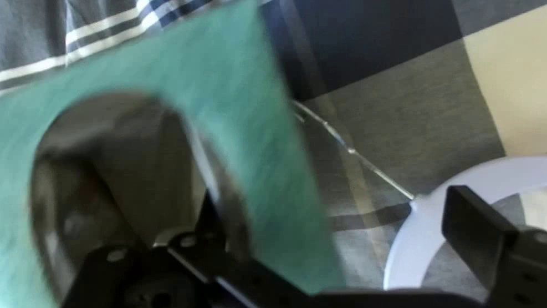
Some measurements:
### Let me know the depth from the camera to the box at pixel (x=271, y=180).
141 mm, roughly.

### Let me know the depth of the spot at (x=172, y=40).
131 mm, roughly.

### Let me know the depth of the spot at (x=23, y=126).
124 mm, roughly.

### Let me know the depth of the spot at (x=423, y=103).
214 mm, roughly.

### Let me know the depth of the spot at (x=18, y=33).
233 mm, roughly.

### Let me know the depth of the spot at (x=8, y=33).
233 mm, roughly.

